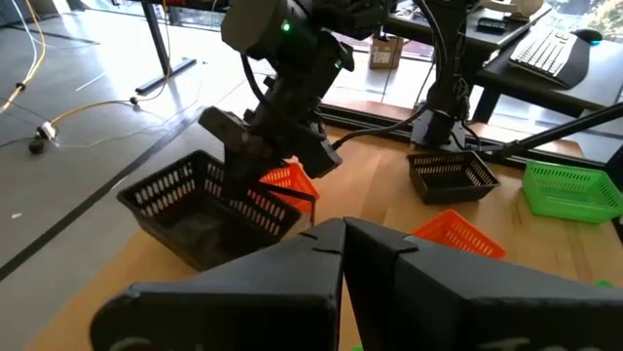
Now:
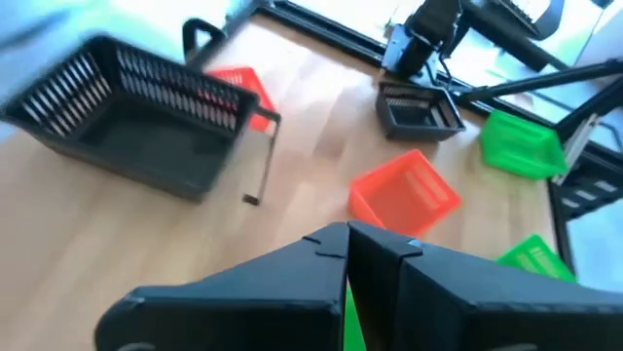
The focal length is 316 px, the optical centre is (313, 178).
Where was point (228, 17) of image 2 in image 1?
hidden
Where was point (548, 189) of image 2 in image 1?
[617, 233]
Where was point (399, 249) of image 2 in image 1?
on the gripper
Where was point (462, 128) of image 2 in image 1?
[497, 183]
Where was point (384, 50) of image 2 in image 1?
[411, 127]
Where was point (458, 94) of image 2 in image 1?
[490, 152]
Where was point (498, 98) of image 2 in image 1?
[535, 149]
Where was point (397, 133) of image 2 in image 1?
[432, 197]
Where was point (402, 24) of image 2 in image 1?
[425, 103]
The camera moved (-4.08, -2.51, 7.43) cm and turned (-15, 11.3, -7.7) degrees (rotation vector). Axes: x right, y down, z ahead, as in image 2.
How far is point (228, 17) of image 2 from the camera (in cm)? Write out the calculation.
Same point in image 1: hidden, so can't triangulate
Depth ≈ 66.4 cm
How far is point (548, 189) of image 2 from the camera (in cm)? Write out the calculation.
Same point in image 1: (617, 233)
Lens distortion: small
Corrected for the turn = (617, 233) rotated by (15, -11.3, 7.7) degrees = (507, 178)
Disparity in x = 507 - 548 = -41 px
Pixels from centre = 507 - 313 = 194 px
Depth = (focal length * move right - pixels from centre * move ahead) / disparity = (316 * (-4.08) - 194 * 7.43) / (-41) = (-1289.28 - 1441.42) / (-41) = -2730.7 / (-41) = 66.6 cm
